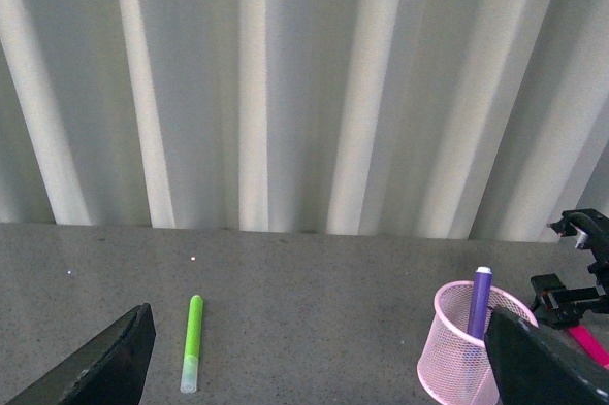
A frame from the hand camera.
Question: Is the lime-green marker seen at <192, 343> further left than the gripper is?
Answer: Yes.

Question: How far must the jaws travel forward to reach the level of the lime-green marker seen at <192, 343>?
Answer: Estimated 25.3 cm.

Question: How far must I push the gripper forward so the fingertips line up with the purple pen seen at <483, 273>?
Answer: The purple pen seen at <483, 273>: 24.6 cm.

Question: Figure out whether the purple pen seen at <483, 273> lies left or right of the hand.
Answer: Hmm, right.

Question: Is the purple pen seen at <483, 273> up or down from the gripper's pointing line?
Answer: The gripper should go down.

